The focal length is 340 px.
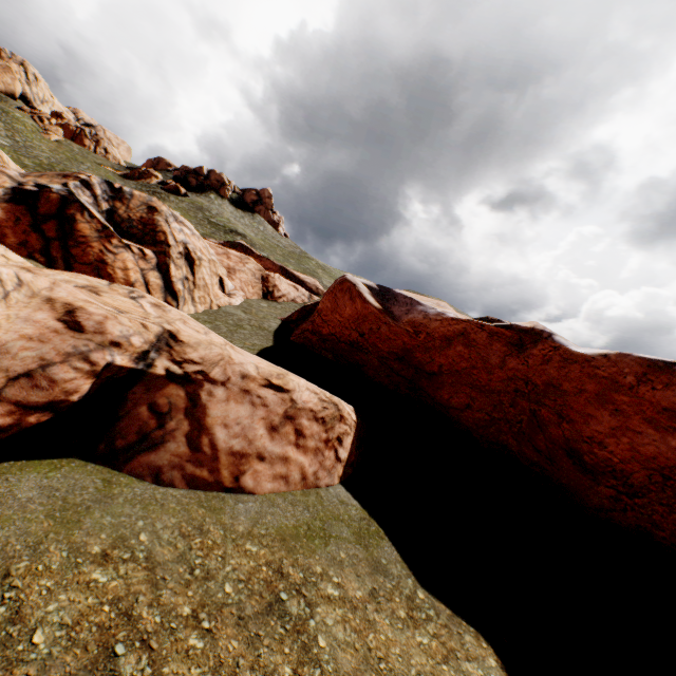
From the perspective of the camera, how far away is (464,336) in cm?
1653

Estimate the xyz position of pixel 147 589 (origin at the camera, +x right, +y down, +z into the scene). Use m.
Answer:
(-3.61, 4.77, 6.41)

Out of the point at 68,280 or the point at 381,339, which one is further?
the point at 381,339

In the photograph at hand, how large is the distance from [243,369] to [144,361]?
3.00 metres

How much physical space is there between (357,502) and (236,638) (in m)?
5.19

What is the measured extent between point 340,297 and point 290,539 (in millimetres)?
14125

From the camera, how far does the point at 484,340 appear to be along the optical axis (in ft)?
52.9

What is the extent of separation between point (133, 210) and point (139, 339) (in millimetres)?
14220

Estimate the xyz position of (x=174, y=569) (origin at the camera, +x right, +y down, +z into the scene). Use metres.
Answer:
(-3.36, 4.77, 6.96)

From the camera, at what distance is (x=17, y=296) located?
27.5 feet

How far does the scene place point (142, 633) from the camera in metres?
5.79

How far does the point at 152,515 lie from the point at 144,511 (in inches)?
8.6

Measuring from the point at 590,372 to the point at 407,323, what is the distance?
27.2 ft

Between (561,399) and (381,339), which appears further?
(381,339)

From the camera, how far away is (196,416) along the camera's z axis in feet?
32.0

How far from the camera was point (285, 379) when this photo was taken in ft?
39.9

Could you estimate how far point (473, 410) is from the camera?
17.5 meters

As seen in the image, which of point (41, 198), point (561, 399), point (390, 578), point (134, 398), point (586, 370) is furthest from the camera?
point (41, 198)

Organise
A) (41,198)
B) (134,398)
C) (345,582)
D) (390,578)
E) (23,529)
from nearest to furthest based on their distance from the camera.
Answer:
(23,529) < (345,582) < (390,578) < (134,398) < (41,198)

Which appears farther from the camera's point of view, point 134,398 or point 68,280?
point 68,280

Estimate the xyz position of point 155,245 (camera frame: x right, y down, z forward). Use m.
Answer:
(-10.55, -5.35, 19.58)

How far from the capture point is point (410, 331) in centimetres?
1800

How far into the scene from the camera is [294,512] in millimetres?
9492
